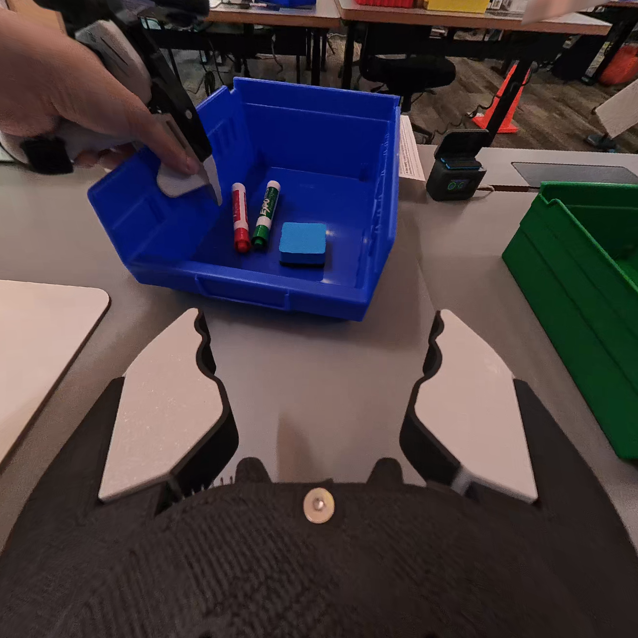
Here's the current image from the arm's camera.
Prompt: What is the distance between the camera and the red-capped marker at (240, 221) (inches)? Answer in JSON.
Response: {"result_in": 12.0}

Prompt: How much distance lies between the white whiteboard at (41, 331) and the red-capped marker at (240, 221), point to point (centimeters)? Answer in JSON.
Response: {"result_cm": 20.8}

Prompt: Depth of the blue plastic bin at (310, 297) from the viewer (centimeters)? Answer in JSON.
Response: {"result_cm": 21.2}

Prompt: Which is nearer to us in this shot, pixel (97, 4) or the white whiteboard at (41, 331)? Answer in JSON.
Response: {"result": "pixel (97, 4)"}

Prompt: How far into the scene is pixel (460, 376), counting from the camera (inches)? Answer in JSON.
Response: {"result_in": 3.3}

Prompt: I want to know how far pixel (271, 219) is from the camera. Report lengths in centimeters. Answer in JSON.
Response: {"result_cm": 31.8}

